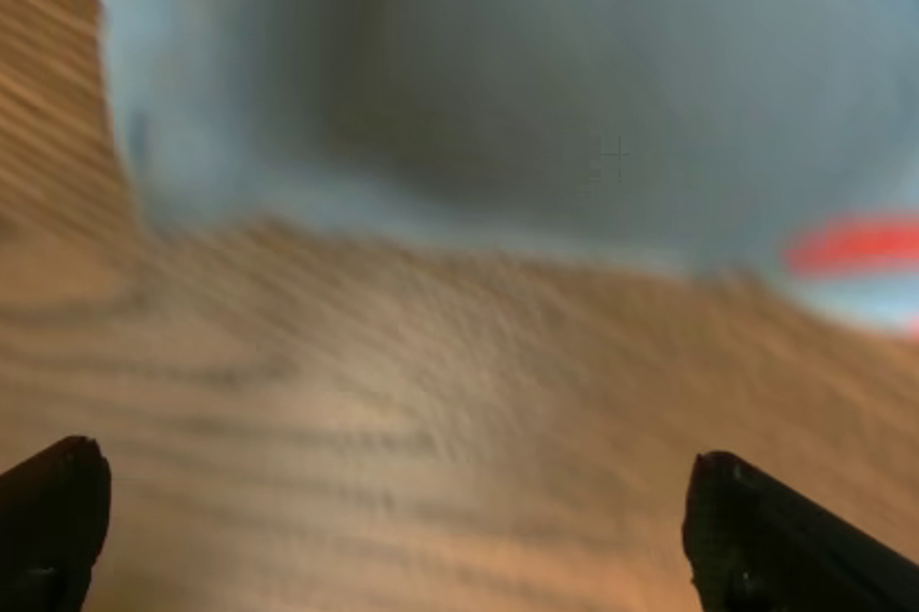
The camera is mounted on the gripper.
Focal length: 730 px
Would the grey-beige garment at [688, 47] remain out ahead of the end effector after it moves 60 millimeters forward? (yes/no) no
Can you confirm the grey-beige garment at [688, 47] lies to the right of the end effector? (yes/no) yes
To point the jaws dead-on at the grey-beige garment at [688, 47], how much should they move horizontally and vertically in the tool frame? 46 millimeters right, 47 millimeters up
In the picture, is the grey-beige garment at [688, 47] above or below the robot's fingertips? above
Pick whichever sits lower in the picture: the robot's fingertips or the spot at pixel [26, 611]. the spot at pixel [26, 611]
